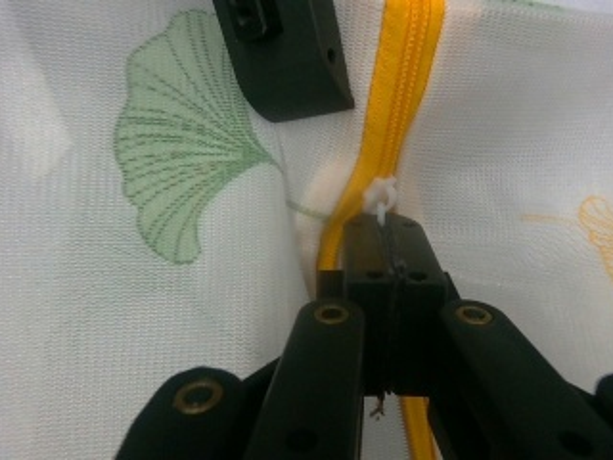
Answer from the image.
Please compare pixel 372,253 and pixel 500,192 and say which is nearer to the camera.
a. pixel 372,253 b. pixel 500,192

a.

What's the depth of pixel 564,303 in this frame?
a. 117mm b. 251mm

a.

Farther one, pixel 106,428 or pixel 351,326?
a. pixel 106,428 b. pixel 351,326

a.

